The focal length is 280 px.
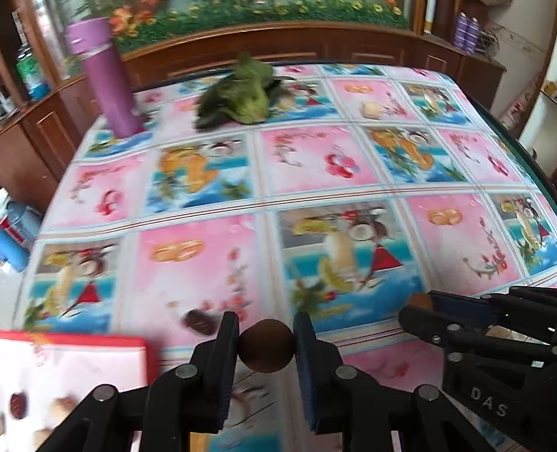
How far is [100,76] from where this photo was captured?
0.30 metres

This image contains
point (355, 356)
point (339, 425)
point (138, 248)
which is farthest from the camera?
point (138, 248)

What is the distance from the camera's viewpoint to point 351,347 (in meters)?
0.19

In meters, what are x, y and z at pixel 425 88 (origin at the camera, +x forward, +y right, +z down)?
(0.456, 0.302, -0.289)

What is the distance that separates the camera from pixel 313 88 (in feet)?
1.45

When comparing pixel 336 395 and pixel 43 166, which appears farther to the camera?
pixel 43 166

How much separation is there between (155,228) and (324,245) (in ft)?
0.57

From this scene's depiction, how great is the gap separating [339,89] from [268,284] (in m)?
0.38

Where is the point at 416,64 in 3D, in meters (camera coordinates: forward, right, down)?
(1.147, 0.740, -0.876)

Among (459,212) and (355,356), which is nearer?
(355,356)

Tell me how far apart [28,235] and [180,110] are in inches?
54.67

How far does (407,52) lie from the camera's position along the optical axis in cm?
111.1

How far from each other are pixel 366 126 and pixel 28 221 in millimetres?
1618

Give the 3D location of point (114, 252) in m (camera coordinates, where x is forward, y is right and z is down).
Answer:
(0.253, -0.173, 0.025)

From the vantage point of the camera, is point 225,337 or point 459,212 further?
point 459,212

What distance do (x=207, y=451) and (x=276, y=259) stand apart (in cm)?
17.2

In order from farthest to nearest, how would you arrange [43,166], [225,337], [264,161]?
[43,166] → [264,161] → [225,337]

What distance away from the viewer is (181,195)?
0.30 m

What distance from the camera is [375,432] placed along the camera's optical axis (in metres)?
0.05

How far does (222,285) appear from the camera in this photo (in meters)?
0.23

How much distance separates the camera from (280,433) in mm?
153

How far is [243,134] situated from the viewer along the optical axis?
36.4 cm

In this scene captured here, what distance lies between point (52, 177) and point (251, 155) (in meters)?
1.37
